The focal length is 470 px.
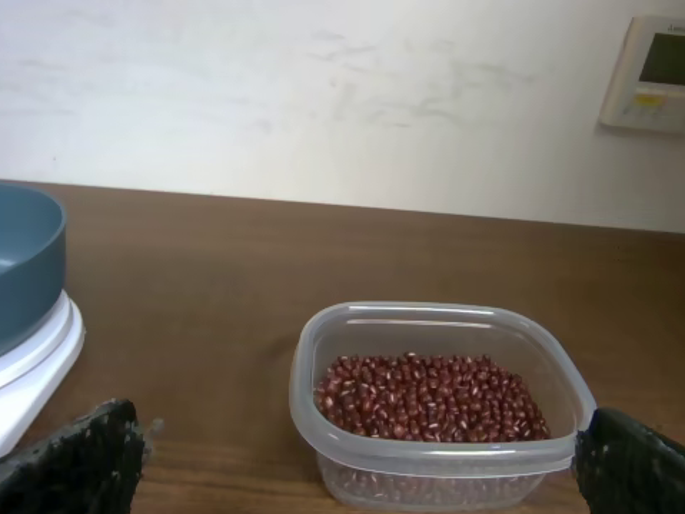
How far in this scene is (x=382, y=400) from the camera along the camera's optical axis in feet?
0.87

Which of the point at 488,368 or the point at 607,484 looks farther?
the point at 488,368

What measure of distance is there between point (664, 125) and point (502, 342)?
0.46 m

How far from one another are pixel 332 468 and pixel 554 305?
310mm

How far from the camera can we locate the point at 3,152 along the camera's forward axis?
23.59 inches

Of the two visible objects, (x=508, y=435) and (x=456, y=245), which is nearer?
(x=508, y=435)

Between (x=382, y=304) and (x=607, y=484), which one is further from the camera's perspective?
(x=382, y=304)

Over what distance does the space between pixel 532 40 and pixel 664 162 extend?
0.829 feet

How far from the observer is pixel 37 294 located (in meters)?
0.28

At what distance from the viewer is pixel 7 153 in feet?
1.97

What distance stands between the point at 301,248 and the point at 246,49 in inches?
9.37

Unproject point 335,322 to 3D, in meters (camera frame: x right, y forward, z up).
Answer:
(-0.004, 0.294, -0.041)

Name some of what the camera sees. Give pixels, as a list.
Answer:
- clear plastic container [341,337]

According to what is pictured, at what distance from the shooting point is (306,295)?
435 mm

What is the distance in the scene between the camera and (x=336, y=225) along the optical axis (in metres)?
0.57

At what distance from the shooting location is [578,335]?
1.352 feet

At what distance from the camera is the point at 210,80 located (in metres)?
0.55

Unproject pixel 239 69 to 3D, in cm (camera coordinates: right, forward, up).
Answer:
(-11.9, 54.7, 21.9)
